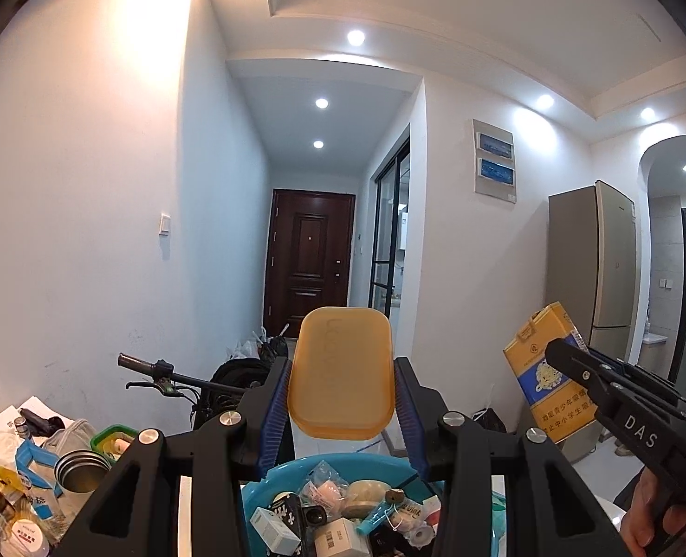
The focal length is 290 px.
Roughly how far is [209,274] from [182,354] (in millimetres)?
600

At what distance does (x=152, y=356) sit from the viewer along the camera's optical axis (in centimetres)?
100.2

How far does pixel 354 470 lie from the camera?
39.1 centimetres

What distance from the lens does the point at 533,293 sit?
5.007 ft

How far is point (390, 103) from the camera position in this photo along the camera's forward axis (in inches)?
74.09

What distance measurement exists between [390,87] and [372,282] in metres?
1.925

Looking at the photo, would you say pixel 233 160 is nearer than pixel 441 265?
No

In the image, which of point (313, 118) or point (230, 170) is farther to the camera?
point (313, 118)

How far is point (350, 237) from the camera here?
4030mm

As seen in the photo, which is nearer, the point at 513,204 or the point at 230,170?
the point at 513,204

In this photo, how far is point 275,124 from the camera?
95.19 inches

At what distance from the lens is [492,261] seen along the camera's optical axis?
4.870 feet

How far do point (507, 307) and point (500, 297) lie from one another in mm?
90

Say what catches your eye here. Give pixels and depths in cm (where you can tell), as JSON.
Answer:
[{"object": "crowded blue basin", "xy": [268, 480]}, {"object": "orange soap", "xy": [341, 371], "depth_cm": 10.6}]

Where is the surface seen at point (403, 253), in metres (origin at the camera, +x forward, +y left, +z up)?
(2.202, -0.470, 0.198)

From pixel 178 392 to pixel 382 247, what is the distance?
7.654 ft

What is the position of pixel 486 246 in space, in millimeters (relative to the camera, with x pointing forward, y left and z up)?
(1477, -813, 188)

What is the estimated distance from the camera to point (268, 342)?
9.212 ft
